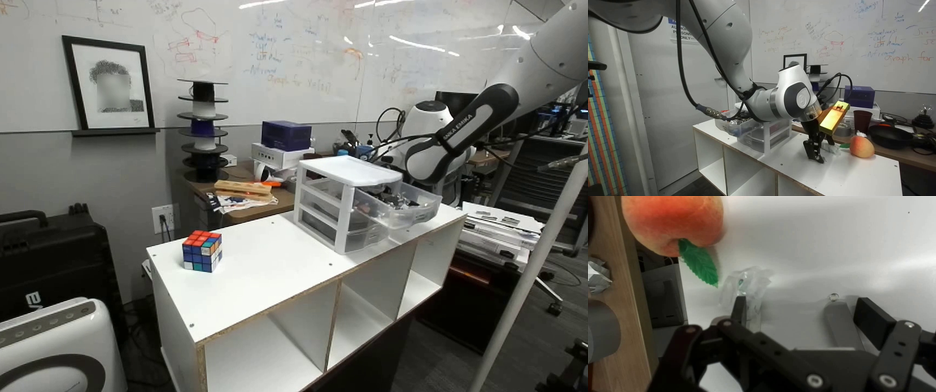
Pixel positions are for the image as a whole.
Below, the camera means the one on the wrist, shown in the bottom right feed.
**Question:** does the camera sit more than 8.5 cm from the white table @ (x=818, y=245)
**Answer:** Yes

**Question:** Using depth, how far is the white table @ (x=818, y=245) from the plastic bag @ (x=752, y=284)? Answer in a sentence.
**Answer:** They're about 6.7 cm apart.

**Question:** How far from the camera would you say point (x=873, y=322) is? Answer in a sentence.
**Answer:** Its depth is about 13.4 cm.

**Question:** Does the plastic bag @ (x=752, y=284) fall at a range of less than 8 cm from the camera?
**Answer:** No

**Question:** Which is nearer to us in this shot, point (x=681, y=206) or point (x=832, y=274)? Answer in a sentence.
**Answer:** Point (x=681, y=206) sits closer.

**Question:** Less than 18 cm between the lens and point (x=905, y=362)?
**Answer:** Yes

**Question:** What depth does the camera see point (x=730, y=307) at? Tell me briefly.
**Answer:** Maybe 19.6 cm.

